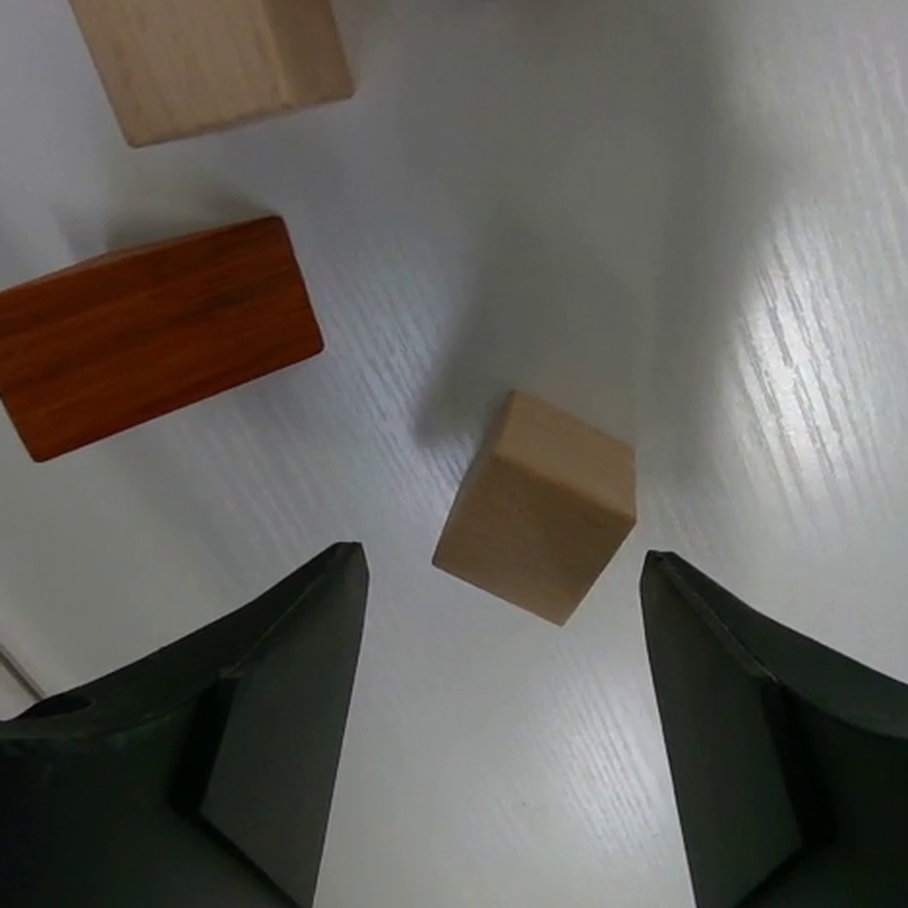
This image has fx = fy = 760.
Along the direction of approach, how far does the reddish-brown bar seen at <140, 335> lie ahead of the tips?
roughly 1.1 inches
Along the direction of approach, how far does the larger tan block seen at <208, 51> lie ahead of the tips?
roughly 1.4 inches
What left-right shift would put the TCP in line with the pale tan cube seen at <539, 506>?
0.3 inches right
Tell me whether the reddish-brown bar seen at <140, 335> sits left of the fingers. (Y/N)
Y
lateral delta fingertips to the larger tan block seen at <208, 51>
1.6 inches left
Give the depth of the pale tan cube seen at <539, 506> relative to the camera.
roughly 5.5 inches
